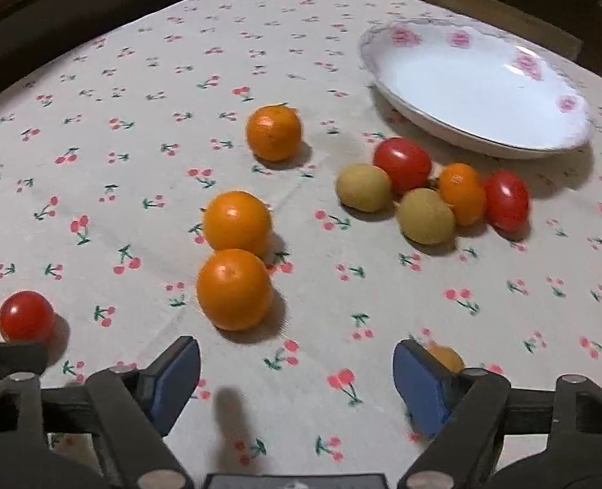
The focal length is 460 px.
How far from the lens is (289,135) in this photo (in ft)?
0.866

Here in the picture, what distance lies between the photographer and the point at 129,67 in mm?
338

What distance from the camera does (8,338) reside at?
0.569 feet

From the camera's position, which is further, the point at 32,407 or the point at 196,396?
the point at 196,396

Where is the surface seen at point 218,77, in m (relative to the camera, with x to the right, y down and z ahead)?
(-0.064, -0.129, 0.333)

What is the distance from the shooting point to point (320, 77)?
34.1 centimetres

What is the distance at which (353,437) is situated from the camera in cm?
17.8

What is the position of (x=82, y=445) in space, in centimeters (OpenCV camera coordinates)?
(-8.5, 7.9, 15.2)

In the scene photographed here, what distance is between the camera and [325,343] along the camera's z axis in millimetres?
204

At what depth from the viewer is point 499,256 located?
0.792 ft

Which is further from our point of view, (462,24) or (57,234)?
(462,24)

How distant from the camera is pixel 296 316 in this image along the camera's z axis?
21.2 cm

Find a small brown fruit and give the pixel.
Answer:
[445, 358]

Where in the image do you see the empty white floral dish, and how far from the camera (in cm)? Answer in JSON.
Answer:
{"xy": [482, 91], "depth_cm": 33.9}

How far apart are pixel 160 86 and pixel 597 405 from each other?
335mm

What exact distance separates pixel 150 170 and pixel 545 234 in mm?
246

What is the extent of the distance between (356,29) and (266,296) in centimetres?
32.2

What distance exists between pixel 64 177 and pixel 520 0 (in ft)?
3.675

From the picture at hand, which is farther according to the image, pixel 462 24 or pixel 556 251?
pixel 462 24
